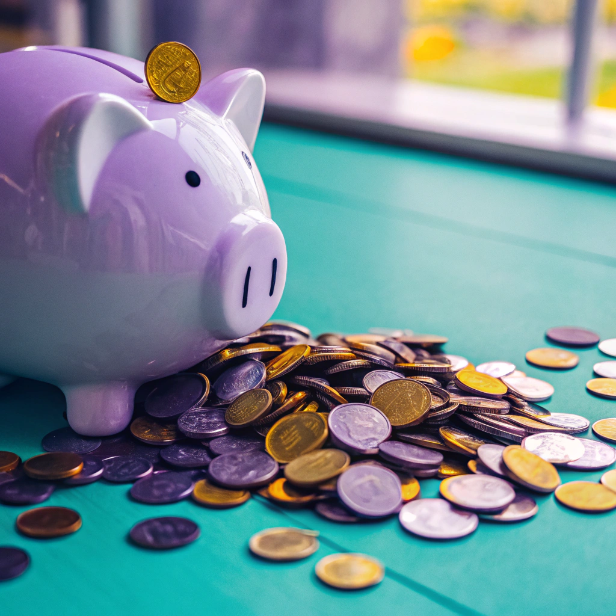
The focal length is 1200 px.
[request] Is distance camera to the pig hoof @ (99, 407) smaller than 330 millimeters?
(A) No
(B) Yes
[reply] A
[request] Any idea how far the silver coin @ (437, 519) is from the gold coin @ (284, 544)?
(A) 95 millimeters
(B) 51 millimeters
[reply] B
[request] How far from the camera would you say the spot at (32, 319) is?
(A) 609 millimeters
(B) 917 millimeters
(C) 404 millimeters
[reply] C
[request] How far from the pig ear @ (83, 144) is the piggy bank snout @ (249, 274)?
(A) 47 millimeters
(B) 75 millimeters
[reply] B
